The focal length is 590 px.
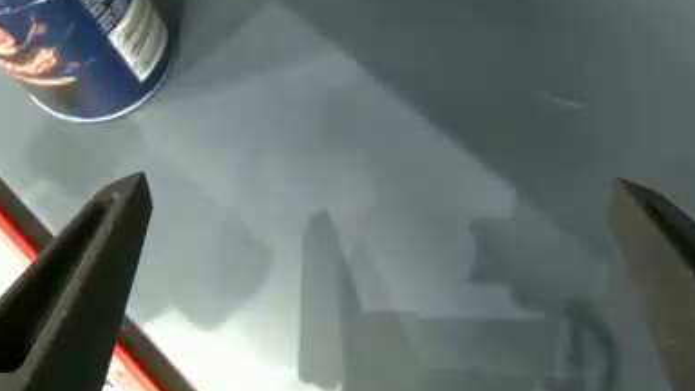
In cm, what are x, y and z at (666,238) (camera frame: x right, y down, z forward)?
(5.4, 0.7, 10.0)

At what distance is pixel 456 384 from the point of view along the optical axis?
0.715 ft

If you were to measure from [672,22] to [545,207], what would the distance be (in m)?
0.109

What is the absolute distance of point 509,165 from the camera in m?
0.248

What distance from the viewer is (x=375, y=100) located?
10.25 inches

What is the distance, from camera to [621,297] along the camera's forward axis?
228mm

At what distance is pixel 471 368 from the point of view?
0.721 feet

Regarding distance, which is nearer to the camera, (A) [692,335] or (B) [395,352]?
(A) [692,335]

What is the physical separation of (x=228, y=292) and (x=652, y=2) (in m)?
0.230

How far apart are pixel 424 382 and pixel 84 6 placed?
17.6cm

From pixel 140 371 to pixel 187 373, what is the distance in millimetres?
18

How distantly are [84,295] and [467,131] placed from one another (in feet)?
0.637

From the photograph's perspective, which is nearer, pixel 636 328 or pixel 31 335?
pixel 31 335

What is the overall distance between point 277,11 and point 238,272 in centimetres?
12.5

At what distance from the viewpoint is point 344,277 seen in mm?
233

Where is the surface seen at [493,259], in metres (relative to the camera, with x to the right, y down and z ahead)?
(0.058, 0.026, 0.234)

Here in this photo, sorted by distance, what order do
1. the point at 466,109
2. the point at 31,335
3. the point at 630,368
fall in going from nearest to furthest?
the point at 31,335, the point at 630,368, the point at 466,109

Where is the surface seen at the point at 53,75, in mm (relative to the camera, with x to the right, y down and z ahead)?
(-106, -43, 209)

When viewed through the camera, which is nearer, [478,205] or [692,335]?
[692,335]

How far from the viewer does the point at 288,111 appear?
0.260 meters

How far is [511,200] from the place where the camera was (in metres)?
0.243

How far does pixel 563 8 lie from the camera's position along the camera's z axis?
10.75 inches

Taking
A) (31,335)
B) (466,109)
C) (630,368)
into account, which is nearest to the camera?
(31,335)
